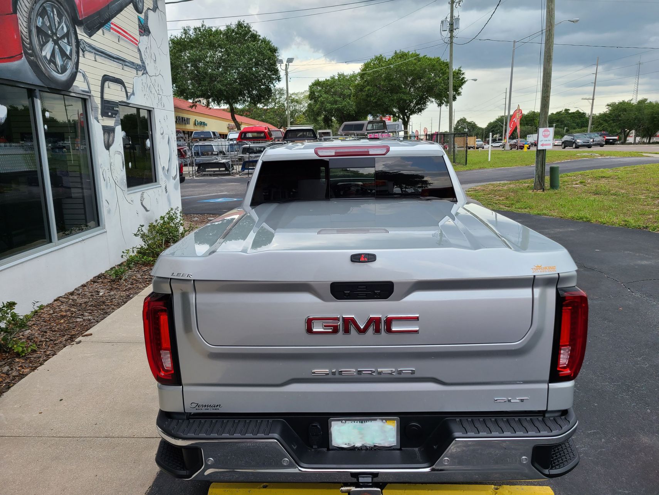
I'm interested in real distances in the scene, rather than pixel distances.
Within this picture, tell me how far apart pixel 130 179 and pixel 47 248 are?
9.98ft

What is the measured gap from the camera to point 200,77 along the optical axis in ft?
133

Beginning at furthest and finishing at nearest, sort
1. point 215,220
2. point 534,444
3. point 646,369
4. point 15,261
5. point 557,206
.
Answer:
1. point 557,206
2. point 15,261
3. point 646,369
4. point 215,220
5. point 534,444

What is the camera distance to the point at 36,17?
19.8 ft

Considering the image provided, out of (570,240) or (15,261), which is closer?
(15,261)

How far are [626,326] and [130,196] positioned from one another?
7650mm

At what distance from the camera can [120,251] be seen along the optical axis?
8391 mm

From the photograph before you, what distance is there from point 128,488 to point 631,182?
58.6 ft

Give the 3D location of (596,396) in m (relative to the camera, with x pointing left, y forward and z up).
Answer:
(-2.16, 4.13, -1.20)

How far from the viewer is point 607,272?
24.3 ft

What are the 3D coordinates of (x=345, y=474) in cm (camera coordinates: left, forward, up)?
(-7, 233, -103)

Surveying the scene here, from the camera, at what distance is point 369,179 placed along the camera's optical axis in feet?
14.2

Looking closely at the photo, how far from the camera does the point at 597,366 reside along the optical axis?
463 centimetres

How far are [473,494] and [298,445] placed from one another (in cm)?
106

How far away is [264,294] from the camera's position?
2.20 metres

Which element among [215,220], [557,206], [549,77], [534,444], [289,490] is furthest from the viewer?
[549,77]

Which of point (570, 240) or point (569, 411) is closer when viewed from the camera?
point (569, 411)

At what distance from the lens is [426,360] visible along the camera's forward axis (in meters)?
2.22

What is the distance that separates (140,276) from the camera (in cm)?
780

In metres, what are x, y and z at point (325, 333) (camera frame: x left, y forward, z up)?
(0.02, 2.19, -0.37)

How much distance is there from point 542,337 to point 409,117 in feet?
184

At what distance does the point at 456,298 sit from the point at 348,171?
2357mm

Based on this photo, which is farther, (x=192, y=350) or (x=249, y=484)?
(x=249, y=484)
